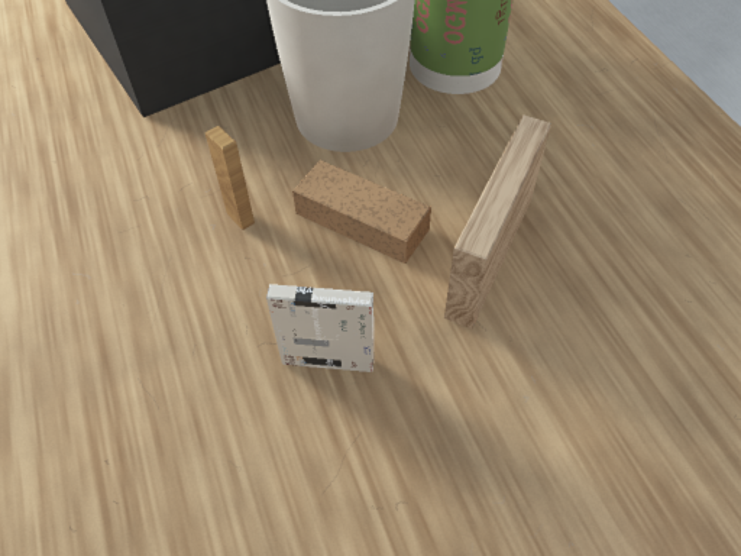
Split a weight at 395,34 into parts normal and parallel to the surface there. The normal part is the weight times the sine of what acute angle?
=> 4 deg
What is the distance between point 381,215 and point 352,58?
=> 3.4 inches
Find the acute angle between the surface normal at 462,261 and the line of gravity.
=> 90 deg
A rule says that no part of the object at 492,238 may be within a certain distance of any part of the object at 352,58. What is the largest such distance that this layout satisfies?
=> 3.2 inches
